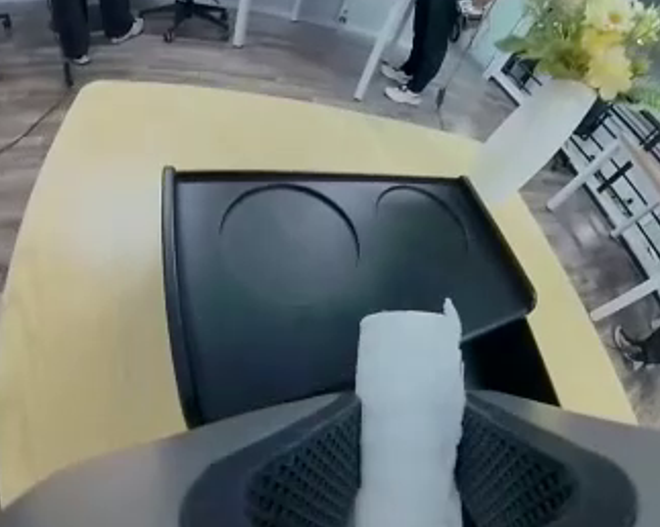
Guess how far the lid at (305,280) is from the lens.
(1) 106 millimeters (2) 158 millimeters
(2)
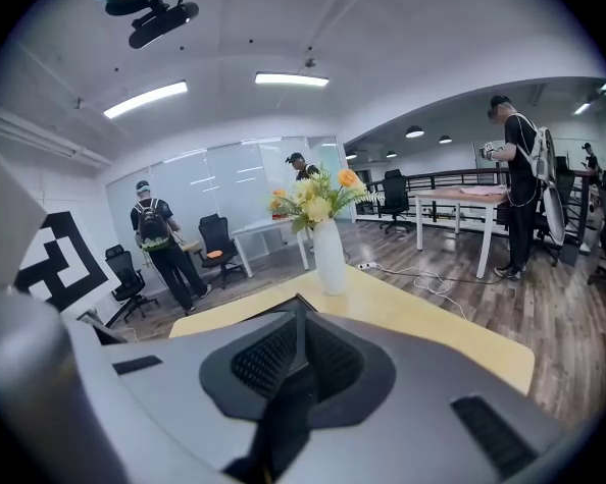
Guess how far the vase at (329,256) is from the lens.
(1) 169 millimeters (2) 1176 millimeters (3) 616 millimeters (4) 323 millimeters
(4)
